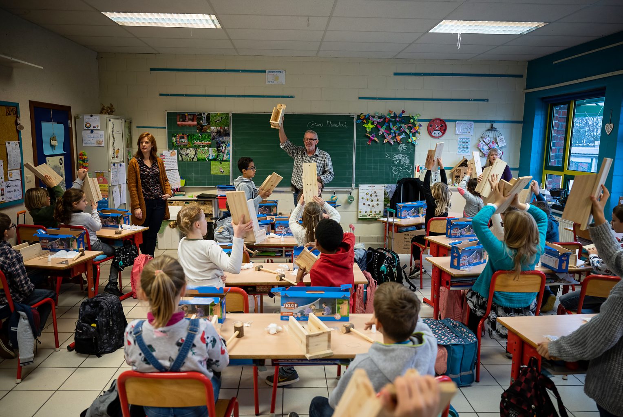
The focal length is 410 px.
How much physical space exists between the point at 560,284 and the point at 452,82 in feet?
14.7

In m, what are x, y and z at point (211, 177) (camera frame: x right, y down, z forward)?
(-1.72, -0.53, 7.10)

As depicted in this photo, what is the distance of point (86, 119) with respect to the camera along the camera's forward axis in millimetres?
6273

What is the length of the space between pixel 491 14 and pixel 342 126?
3.01 m

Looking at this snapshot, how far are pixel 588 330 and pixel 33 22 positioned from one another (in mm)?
6423

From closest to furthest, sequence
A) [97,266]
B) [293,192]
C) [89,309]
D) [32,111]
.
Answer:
[89,309] → [97,266] → [32,111] → [293,192]

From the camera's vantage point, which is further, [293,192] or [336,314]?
[293,192]

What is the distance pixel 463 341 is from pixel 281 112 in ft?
10.1

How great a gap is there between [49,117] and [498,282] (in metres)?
5.88

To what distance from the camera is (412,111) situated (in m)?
7.14

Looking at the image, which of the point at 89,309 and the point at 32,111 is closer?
the point at 89,309

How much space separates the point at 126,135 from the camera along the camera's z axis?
22.5ft

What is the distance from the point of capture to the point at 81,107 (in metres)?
6.37

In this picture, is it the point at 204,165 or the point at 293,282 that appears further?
the point at 204,165

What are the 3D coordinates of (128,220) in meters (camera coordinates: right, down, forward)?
(-2.30, 0.15, 5.17)

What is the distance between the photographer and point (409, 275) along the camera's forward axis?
5.45m

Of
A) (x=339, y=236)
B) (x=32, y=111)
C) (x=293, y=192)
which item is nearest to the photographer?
(x=339, y=236)

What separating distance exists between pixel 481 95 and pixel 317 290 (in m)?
6.09

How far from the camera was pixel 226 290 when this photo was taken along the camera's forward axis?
2.55 m

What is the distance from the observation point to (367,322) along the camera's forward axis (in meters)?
2.26

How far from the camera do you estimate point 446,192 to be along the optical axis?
5.34 m

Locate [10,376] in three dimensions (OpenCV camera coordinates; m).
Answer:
(-2.25, 1.25, 3.07)

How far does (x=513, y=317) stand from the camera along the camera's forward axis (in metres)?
2.55
